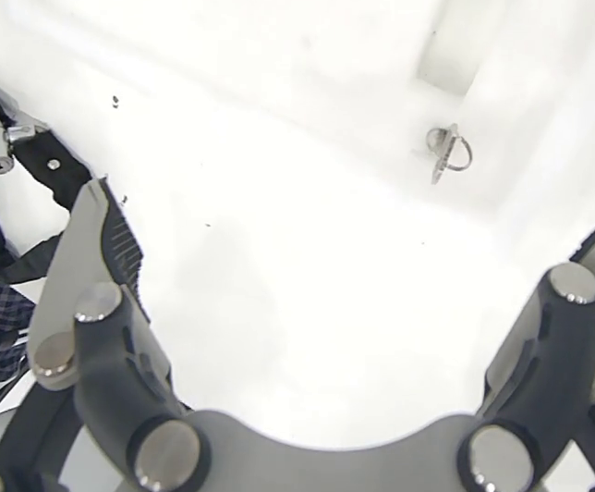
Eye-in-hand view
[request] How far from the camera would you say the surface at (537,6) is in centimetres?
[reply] Approximately 14.1 centimetres
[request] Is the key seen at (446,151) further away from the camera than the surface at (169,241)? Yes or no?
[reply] No
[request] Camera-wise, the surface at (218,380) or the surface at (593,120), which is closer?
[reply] The surface at (593,120)
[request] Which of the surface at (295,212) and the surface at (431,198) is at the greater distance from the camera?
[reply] The surface at (295,212)
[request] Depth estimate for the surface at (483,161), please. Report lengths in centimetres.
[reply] Approximately 18.2 centimetres
